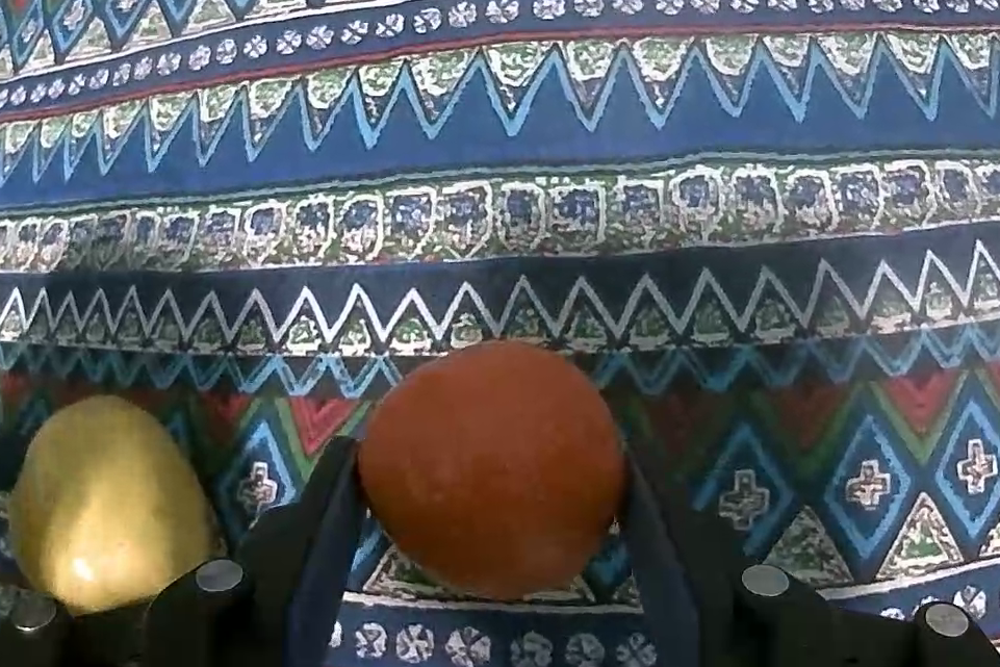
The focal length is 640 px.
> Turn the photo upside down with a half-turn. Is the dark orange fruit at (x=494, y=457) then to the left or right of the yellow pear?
left
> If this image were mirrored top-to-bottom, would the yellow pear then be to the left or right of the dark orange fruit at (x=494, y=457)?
left
